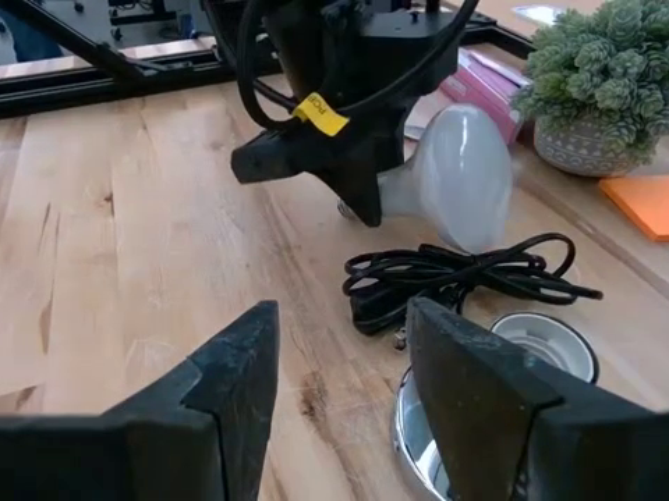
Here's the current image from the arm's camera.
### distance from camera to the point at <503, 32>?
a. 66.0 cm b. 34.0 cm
a

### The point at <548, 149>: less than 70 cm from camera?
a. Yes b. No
a

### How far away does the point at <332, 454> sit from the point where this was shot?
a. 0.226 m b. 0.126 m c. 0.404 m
a

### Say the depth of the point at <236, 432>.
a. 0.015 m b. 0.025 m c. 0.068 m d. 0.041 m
c

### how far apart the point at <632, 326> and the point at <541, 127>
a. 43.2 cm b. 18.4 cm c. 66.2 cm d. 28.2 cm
b

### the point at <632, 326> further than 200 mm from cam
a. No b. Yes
b

